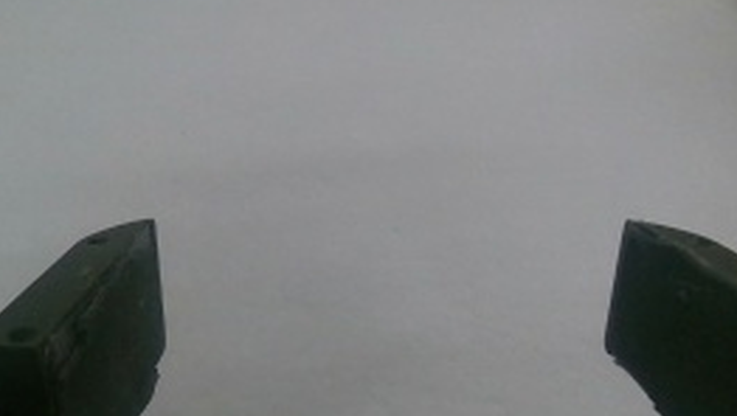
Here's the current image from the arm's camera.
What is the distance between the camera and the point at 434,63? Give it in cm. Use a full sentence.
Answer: From where the picture was taken, the point at 434,63 is about 20.6 cm away.
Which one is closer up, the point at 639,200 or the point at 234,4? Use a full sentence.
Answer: Comparing the point at 639,200 and the point at 234,4, the smaller distance from the camera belongs to the point at 639,200.
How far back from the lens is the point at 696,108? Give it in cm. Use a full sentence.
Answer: Along the camera's viewing axis, the point at 696,108 is 20.8 cm out.
